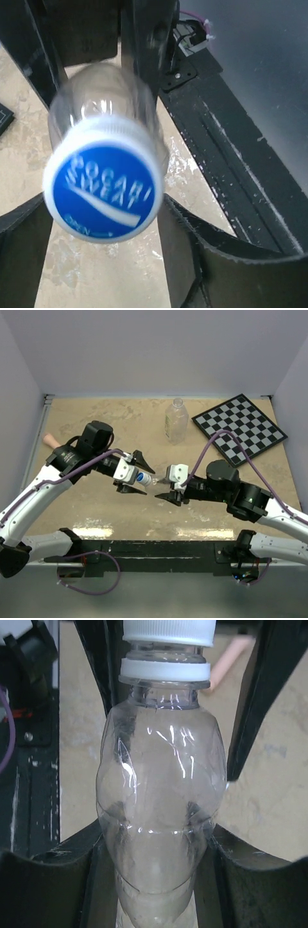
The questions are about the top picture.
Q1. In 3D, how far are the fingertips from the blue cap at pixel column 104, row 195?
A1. About 9.2 centimetres

